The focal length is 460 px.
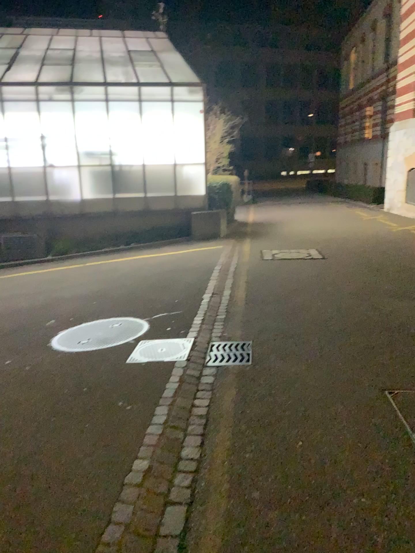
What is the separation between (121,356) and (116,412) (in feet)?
3.37

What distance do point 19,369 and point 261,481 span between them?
247 cm

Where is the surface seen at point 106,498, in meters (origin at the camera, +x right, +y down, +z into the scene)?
(-0.47, 1.08, 2.17)

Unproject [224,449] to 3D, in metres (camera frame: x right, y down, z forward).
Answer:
(0.10, 0.99, 2.56)

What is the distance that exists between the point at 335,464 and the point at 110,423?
1.34m

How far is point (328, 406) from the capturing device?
9.76 feet

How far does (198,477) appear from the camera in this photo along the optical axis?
2.34 meters

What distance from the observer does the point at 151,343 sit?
4.24m

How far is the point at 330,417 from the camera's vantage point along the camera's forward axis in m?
2.85

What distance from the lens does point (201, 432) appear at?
2760mm

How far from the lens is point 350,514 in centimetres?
204

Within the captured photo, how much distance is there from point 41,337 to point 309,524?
11.5 feet

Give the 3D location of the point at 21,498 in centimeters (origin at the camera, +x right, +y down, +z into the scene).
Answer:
(-89, 109, 221)

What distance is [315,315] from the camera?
15.8 feet

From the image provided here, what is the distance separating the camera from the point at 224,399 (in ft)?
10.3

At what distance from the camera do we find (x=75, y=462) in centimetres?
247

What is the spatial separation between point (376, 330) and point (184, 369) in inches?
75.7
